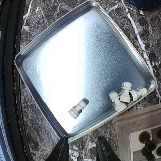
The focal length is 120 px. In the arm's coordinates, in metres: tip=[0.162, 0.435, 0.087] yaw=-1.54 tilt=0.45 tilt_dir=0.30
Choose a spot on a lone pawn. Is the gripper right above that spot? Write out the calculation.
Lone pawn: pixel (77, 108)
Going straight down, the gripper lands at: (89, 115)
Offset right in the picture ≈ -0.016 m
Offset up in the picture ≈ 0.013 m
Picture right, in the arm's axes = (cos(yaw), sin(yaw)) = (cos(-1.54), sin(-1.54)) = (0.031, -1.000)
Picture up, in the arm's axes = (-sin(yaw), cos(yaw)) = (1.000, 0.031)
Move = offset right × picture right + offset up × picture up = -0.016 × (0.031, -1.000) + 0.013 × (1.000, 0.031) = (0.013, 0.016) m
Target = tip + move = (0.162, 0.435) + (0.013, 0.016) = (0.175, 0.451) m
Length of the move = √(0.013² + 0.016²) = 0.021 m
Lined up (within 0.02 m)? 0.021 ≥ 0.02, so no
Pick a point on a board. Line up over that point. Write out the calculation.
Board: pixel (130, 130)
Going straight down, the gripper lands at: (89, 115)
Offset right in the picture ≈ 0.059 m
Offset up in the picture ≈ -0.015 m
Picture right, in the arm's axes = (cos(yaw), sin(yaw)) = (cos(-1.54), sin(-1.54)) = (0.031, -1.000)
Picture up, in the arm's axes = (-sin(yaw), cos(yaw)) = (1.000, 0.031)
Move = offset right × picture right + offset up × picture up = 0.059 × (0.031, -1.000) + (-0.015) × (1.000, 0.031) = (-0.013, -0.059) m
Target = tip + move = (0.162, 0.435) + (-0.013, -0.059) = (0.149, 0.376) m
Length of the move = √((-0.013)² + (-0.059)²) = 0.060 m
Lined up before the move (within 0.02 m)? 0.060 ≥ 0.02, so no
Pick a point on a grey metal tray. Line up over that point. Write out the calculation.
Grey metal tray: pixel (44, 41)
Going straight down, the gripper lands at: (89, 115)
Offset right in the picture ≈ -0.072 m
Offset up in the picture ≈ 0.118 m
Picture right, in the arm's axes = (cos(yaw), sin(yaw)) = (cos(-1.54), sin(-1.54)) = (0.031, -1.000)
Picture up, in the arm's axes = (-sin(yaw), cos(yaw)) = (1.000, 0.031)
Move = offset right × picture right + offset up × picture up = -0.072 × (0.031, -1.000) + 0.118 × (1.000, 0.031) = (0.116, 0.076) m
Target = tip + move = (0.162, 0.435) + (0.116, 0.076) = (0.278, 0.511) m
Length of the move = √(0.116² + 0.076²) = 0.139 m
Lined up before the move (within 0.02 m)? 0.139 ≥ 0.02, so no
